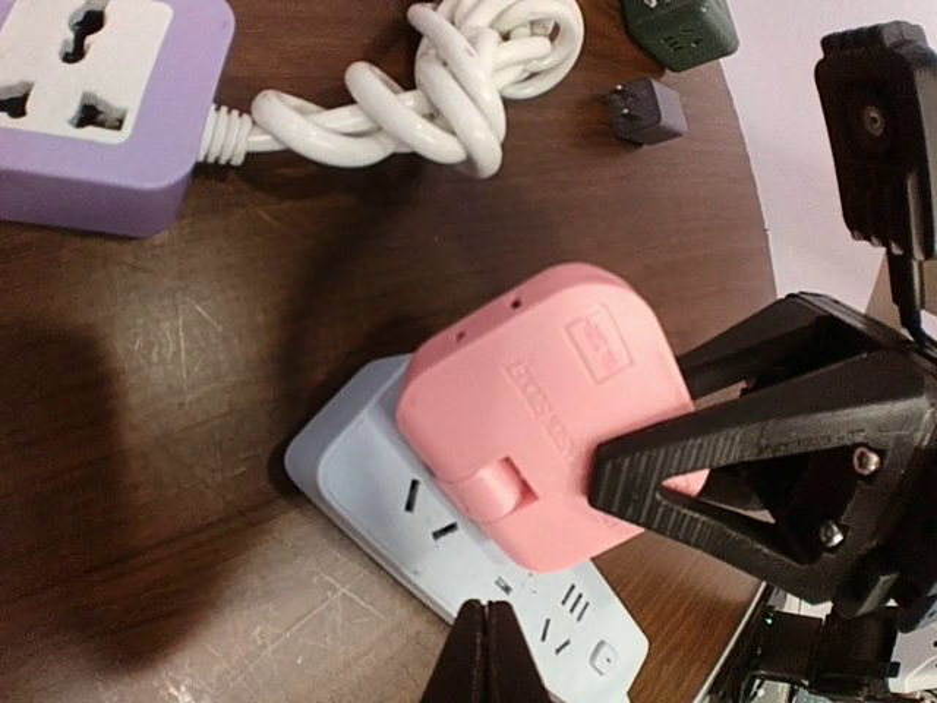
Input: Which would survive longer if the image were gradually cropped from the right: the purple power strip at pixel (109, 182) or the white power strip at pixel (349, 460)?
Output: The purple power strip.
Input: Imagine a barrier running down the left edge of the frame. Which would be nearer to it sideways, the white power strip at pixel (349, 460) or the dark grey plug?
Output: The white power strip.
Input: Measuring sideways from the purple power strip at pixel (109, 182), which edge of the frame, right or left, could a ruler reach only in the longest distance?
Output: Right.
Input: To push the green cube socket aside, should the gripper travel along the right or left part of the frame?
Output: Right.
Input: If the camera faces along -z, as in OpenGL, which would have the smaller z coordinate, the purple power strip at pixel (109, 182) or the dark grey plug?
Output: The dark grey plug.
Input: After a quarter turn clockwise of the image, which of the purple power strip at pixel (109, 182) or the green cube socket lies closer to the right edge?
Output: The green cube socket.
